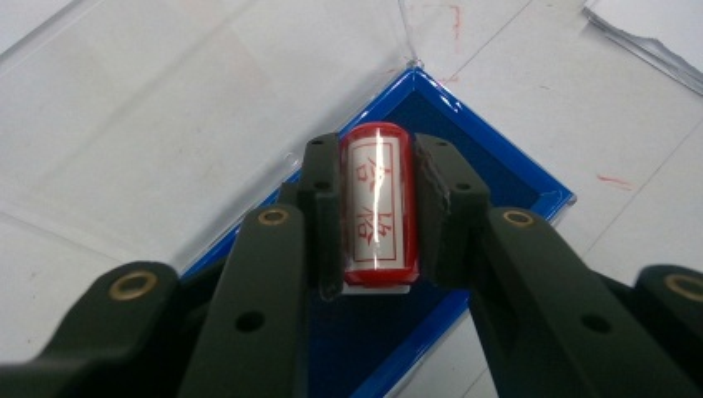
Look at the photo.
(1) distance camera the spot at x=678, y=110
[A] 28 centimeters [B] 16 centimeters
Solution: B
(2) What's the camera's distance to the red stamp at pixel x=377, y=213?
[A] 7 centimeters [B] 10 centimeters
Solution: B
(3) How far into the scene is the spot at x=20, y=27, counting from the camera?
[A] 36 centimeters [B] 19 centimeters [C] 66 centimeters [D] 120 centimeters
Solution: B
